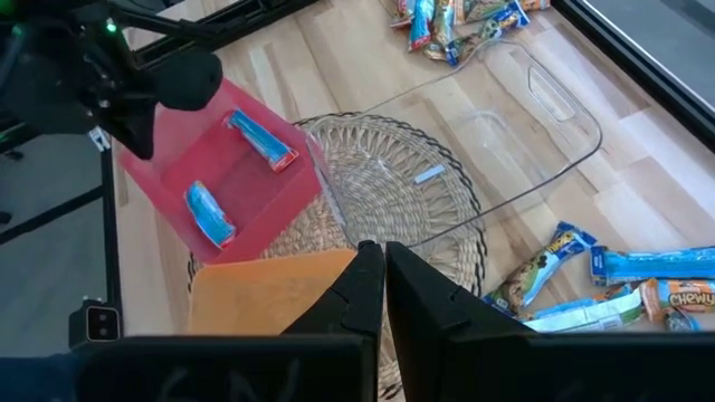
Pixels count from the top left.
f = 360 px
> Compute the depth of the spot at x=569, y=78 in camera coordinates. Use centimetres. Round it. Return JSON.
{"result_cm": 47}
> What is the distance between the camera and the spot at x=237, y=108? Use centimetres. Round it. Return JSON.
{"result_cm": 54}
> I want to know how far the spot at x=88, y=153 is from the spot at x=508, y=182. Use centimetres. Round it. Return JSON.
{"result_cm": 210}
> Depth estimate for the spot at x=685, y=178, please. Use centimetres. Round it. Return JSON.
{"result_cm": 39}
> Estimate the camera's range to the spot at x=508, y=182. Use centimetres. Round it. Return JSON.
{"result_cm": 43}
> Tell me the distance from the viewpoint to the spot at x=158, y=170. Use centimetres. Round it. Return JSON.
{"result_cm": 55}
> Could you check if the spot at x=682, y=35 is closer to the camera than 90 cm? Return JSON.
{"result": false}
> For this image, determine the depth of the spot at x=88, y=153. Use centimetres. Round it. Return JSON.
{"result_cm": 184}
